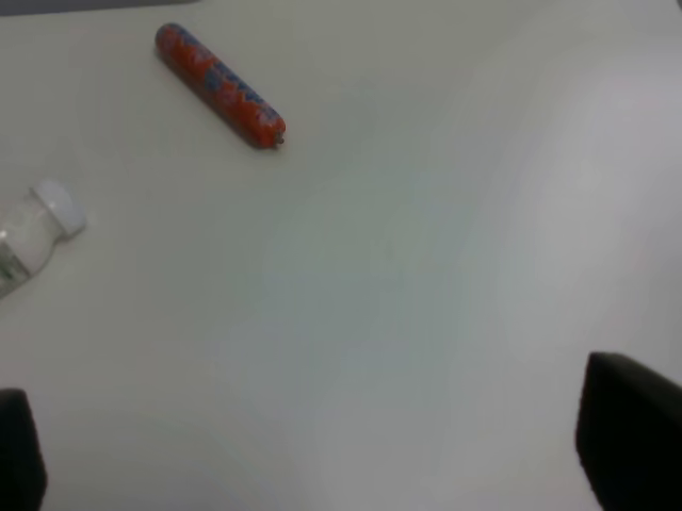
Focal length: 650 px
Is the surface at (x=650, y=339) located more distant from the camera compared to the surface at (x=440, y=185)? Write 1 for yes and 0 for no.
=> 0
Is the surface at (x=277, y=397) located more distant from the camera compared to the surface at (x=223, y=208)? Write 1 for yes and 0 for no.
=> 0
Please report the distance between the lens and the surface at (x=640, y=169). Measure in centimetres. Reply in plain English.
=> Judging by eye, the surface at (x=640, y=169) is 48.1 centimeters from the camera.
